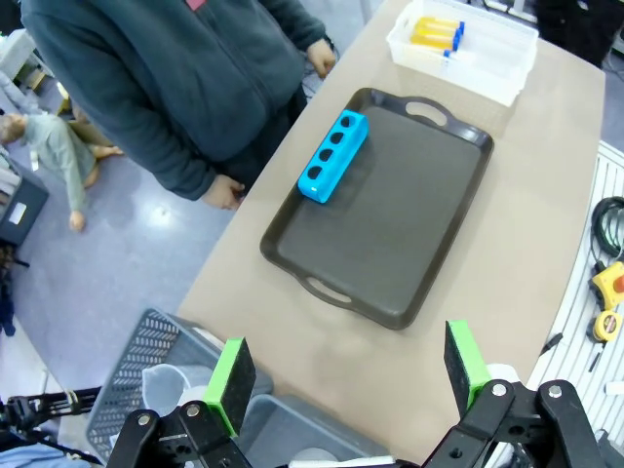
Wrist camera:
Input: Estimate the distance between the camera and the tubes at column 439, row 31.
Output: About 67.3 cm
